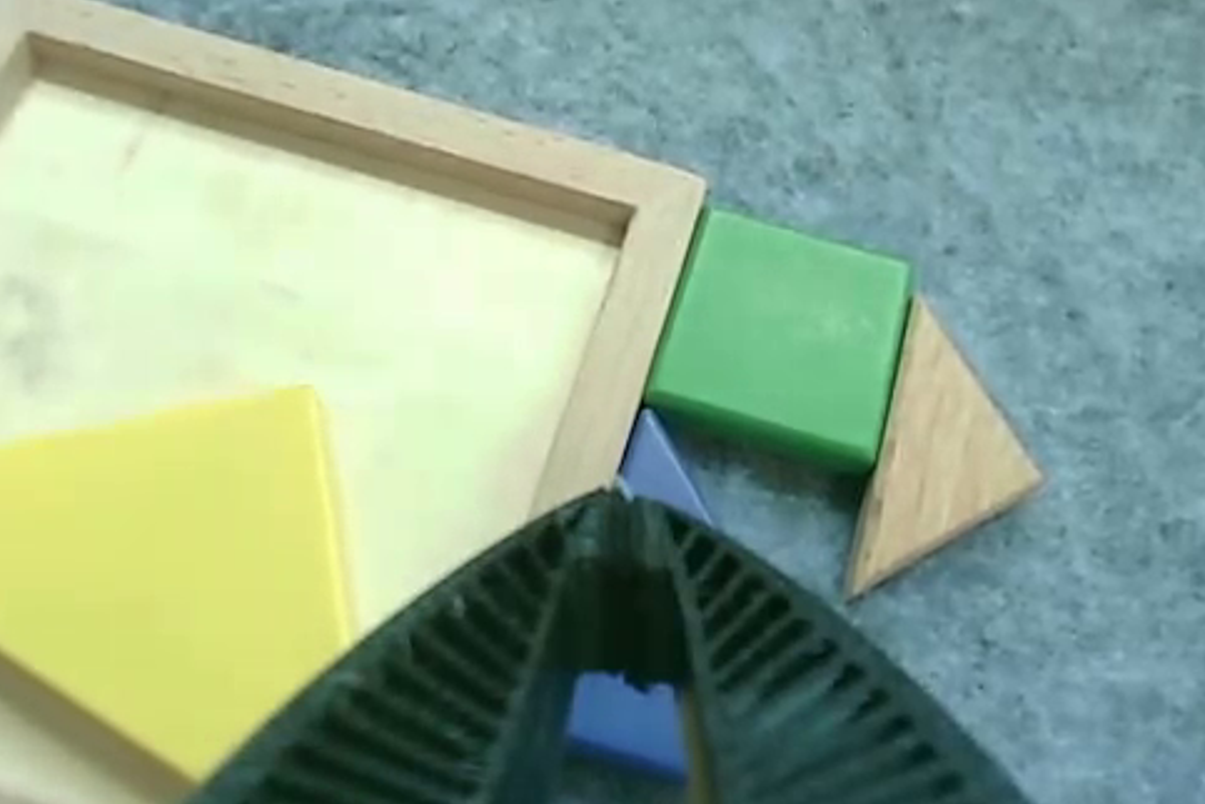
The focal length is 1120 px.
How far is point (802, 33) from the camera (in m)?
0.21
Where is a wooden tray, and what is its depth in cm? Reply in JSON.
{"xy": [669, 248], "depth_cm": 17.8}
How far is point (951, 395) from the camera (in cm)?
17.1
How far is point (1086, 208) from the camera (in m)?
0.20
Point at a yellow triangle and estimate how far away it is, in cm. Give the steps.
Position in the image: (150, 545)
Opposite edges: (86, 431), (152, 754)
Size in the image = sqrt((152 - 86)^2 + (754 - 431)^2) = 330 px
Real size ≈ 4.5 cm
Depth = focal length * real size / size in the image = 1120 * 4.5 / 330 = 15.3 cm
